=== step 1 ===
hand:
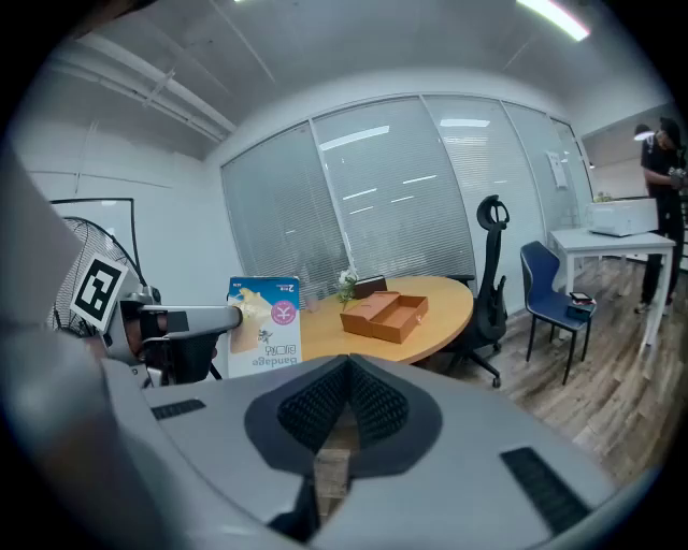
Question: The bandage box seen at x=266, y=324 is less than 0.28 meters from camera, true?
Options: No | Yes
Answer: Yes

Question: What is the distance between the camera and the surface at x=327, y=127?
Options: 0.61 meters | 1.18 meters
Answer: 1.18 meters

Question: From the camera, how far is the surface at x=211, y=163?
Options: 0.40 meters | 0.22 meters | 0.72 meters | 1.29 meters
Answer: 1.29 meters

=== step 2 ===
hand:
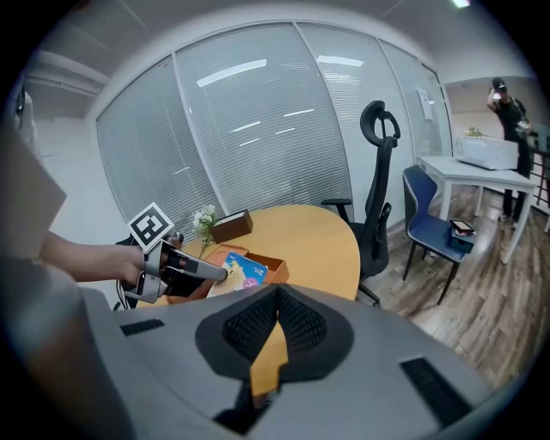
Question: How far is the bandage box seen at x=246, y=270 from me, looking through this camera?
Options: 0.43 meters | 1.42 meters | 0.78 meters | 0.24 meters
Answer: 0.24 meters

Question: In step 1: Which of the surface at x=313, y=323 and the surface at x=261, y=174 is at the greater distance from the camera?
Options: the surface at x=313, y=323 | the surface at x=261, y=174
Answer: the surface at x=261, y=174

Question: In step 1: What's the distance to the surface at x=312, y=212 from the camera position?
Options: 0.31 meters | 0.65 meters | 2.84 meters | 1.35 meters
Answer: 1.35 meters

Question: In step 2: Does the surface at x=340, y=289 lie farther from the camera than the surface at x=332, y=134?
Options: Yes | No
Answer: No

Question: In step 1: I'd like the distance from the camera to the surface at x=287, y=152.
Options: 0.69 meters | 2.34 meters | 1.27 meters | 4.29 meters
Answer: 1.27 meters

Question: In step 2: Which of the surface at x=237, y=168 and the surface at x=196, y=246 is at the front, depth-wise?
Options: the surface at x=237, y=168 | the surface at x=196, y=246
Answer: the surface at x=196, y=246

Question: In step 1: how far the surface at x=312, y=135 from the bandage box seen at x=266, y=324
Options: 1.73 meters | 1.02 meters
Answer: 1.73 meters

